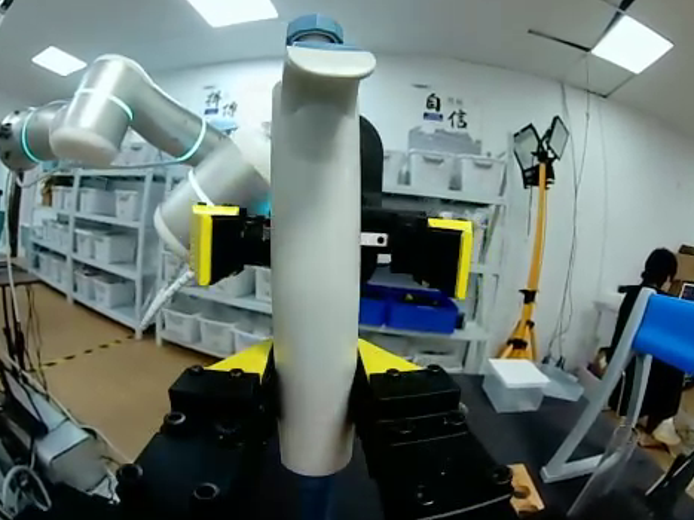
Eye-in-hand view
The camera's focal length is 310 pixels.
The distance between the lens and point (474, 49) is 1.97 metres.
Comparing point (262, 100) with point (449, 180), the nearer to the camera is point (449, 180).
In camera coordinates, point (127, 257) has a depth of 2.43 metres.
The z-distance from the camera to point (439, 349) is 2.19 metres.
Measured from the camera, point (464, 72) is 2.17 metres away.
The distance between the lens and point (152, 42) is 1.97 metres.
